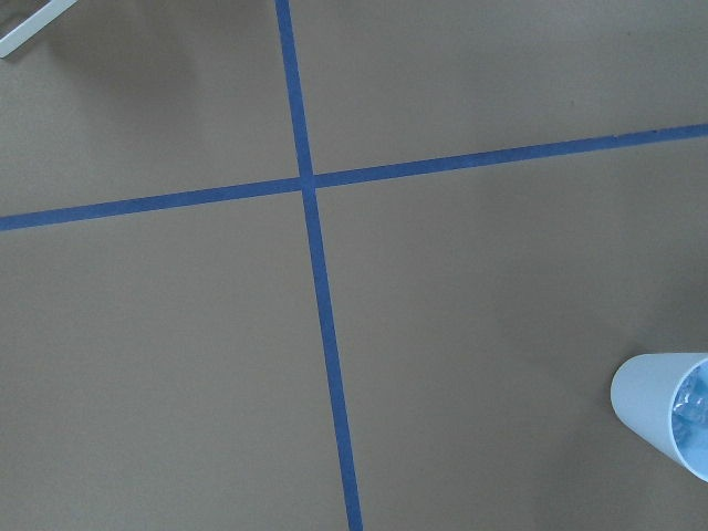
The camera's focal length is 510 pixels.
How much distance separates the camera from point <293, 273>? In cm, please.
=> 37.2
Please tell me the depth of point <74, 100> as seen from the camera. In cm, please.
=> 36.8
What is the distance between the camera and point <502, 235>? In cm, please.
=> 38.0
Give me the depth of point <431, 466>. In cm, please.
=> 37.1
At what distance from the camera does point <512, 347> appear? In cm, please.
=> 37.8
